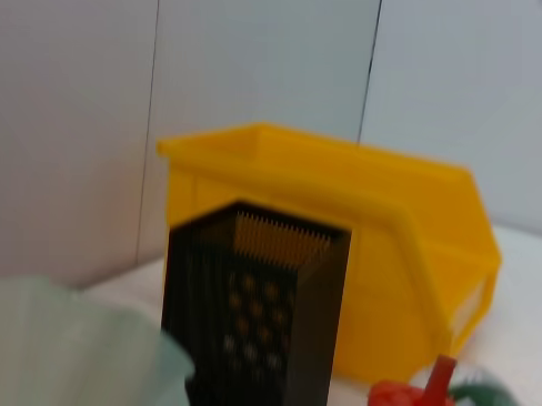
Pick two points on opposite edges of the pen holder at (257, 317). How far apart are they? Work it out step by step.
True span ≈ 9.6 cm
Edges: (163, 297), (338, 322)
Apparent span = √((338 − 163)² + (322 − 297)²) = 177 px
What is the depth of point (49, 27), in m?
0.437
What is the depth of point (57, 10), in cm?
43.9
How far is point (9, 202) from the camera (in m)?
0.440
